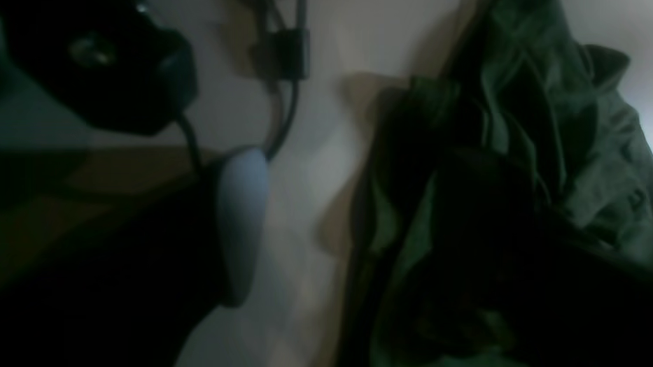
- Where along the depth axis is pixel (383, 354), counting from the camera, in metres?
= 0.146
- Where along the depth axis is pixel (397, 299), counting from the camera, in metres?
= 0.149
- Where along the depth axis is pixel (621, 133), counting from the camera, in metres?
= 0.302
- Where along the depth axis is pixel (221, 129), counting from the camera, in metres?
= 0.116
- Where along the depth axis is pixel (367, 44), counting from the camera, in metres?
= 0.148
